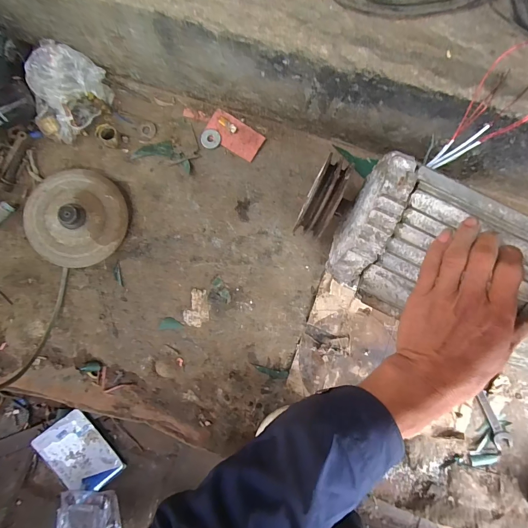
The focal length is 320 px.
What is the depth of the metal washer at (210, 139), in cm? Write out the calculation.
Edge pixels: (200, 139), (221, 139)
Actual size ≈ 3.3 cm
Size in the image = 221 - 200 = 21 px
Distance = focal length × actual size / size in the image = 320 × 3.3 / 21 = 50.3 cm
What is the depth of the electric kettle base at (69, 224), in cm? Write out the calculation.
Edge pixels: (22, 218), (128, 218)
Actual size ≈ 15.3 cm
Size in the image = 128 - 22 = 106 px
Distance = focal length × actual size / size in the image = 320 × 15.3 / 106 = 46.2 cm
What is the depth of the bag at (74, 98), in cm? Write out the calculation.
Edge pixels: (28, 57), (91, 123)
Actual size ≈ 13.1 cm
Size in the image = √((91 - 28)² + (123 - 57)²) = 91 px
Distance = focal length × actual size / size in the image = 320 × 13.1 / 91 = 46.1 cm
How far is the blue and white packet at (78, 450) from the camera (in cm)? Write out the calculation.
Edge pixels: (52, 424), (103, 487)
Actual size ≈ 15.1 cm
Size in the image = √((103 - 52)² + (487 - 424)²) = 81 px
Distance = focal length × actual size / size in the image = 320 × 15.1 / 81 = 59.7 cm
